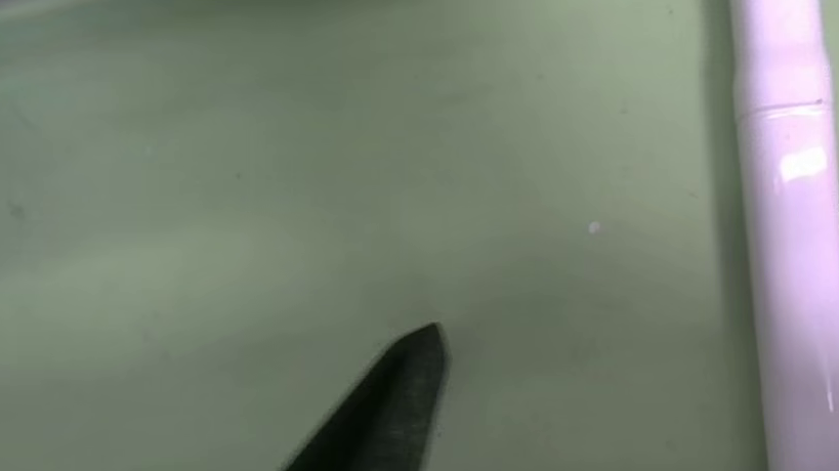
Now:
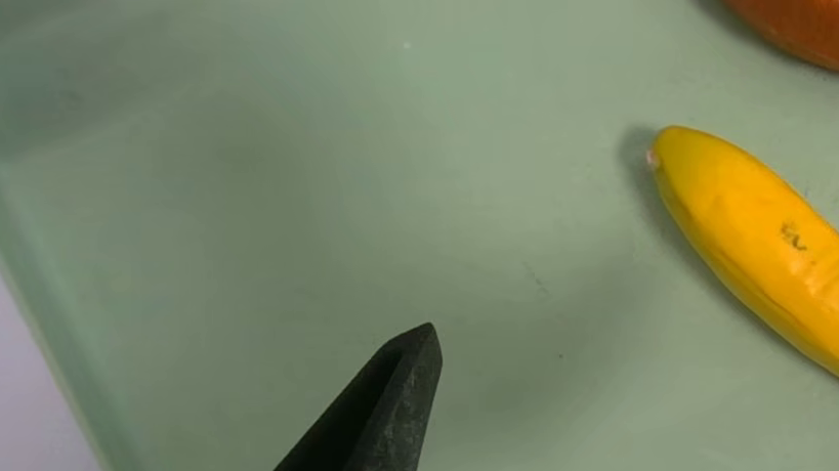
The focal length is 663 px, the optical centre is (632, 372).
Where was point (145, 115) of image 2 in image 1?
[129, 262]
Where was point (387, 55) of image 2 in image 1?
[563, 236]
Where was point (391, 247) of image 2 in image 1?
out of view
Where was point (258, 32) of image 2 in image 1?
[341, 154]
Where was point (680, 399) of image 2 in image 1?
out of view
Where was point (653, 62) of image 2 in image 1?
out of view
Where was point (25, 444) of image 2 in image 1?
out of view
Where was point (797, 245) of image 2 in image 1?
out of view
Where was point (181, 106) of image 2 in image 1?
[191, 259]
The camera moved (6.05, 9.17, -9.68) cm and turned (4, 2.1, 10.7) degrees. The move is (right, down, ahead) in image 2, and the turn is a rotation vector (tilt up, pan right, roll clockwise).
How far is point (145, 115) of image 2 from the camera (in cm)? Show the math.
In image 1: (129, 262)
Lens distortion: small
Without the rotation = (129, 262) rotated by (-4, -2.1, -10.7) degrees = (84, 406)
Parallax in y = 406 − 115 = 291 px
Pixels from centre = 406 − 372 = 34 px
Depth = (focal length × move down − pixels from centre × move ahead) / parallax = (663 × 9.17 − 34 × (-9.68)) / 291 = (6079.71 − (-329.12)) / 291 = 6408.83 / 291 = 22.0 cm
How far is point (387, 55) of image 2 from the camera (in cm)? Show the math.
In image 1: (563, 236)
Lens distortion: small
Without the rotation = (563, 236) rotated by (-4, -2.1, -10.7) degrees = (520, 300)
Parallax in y = 300 − 55 = 245 px
Pixels from centre = 300 − 372 = -72 px
Depth = (focal length × move down − pixels from centre × move ahead) / parallax = (663 × 9.17 − (-72) × (-9.68)) / 245 = (6079.71 − 696.96) / 245 = 5382.75 / 245 = 22.0 cm
